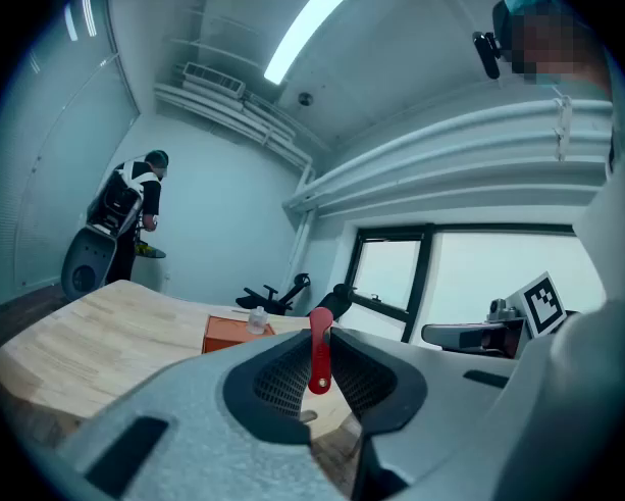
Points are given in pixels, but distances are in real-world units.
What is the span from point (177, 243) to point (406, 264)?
2.760 m

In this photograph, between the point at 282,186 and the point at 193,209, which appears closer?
the point at 193,209

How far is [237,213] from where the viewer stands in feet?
6.916

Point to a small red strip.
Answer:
(318, 349)

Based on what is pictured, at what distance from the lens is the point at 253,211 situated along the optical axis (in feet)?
7.340

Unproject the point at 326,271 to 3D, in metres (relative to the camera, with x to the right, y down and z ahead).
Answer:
(0.175, 0.263, 1.867)

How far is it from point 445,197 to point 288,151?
2173 mm

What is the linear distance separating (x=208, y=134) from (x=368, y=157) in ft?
7.717

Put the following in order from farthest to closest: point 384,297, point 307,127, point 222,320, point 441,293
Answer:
1. point 307,127
2. point 384,297
3. point 441,293
4. point 222,320

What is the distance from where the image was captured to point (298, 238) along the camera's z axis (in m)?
2.299

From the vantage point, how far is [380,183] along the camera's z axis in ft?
4.195

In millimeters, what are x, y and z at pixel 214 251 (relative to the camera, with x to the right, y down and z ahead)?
(-1378, 10, 1970)

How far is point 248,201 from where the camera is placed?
218.4 cm

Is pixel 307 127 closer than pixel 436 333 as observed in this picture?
No

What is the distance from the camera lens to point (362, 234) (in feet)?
6.338

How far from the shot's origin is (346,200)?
177.5cm

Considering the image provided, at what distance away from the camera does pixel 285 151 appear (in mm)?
2148

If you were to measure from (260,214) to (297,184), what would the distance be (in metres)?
0.877

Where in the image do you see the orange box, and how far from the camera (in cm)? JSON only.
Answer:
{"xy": [229, 332], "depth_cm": 42.9}
